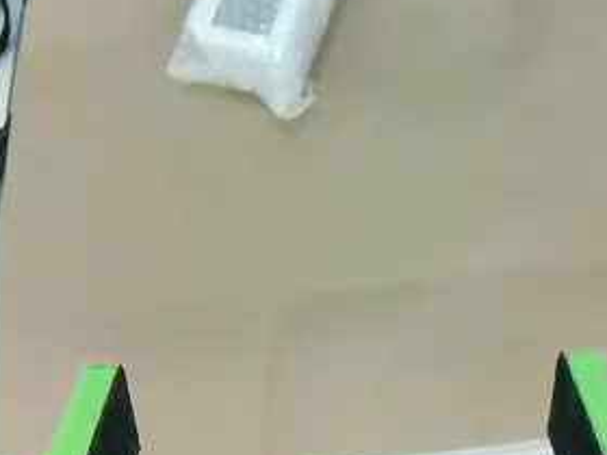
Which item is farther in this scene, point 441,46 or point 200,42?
point 441,46

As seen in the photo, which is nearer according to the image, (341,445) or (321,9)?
(341,445)

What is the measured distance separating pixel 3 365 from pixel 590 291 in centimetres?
37.5

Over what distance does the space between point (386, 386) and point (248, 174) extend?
0.535ft

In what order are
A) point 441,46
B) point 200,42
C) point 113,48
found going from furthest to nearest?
point 113,48 → point 441,46 → point 200,42

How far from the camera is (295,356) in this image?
1.545 feet

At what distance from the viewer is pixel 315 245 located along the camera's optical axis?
0.492m

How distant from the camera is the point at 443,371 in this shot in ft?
1.497

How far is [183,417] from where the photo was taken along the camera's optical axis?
467mm

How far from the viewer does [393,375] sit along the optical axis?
460 millimetres

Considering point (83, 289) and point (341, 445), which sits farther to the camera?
point (83, 289)

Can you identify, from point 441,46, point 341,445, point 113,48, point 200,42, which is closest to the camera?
point 341,445

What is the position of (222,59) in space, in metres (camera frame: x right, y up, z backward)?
(-0.052, 0.106, -0.494)

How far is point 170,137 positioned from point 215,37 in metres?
0.080

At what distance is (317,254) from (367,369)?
7.8 centimetres

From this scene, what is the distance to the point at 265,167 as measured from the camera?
20.21 inches

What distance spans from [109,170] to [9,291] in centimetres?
10.8

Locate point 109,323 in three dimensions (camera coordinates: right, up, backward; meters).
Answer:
(-0.123, -0.062, -0.493)

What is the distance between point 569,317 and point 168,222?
25.9 cm

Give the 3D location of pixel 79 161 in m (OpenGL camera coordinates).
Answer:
(-0.156, 0.044, -0.534)

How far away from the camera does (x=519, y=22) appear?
1.718 ft

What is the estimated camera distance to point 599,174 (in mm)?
481

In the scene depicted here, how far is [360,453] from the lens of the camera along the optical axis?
0.447 meters
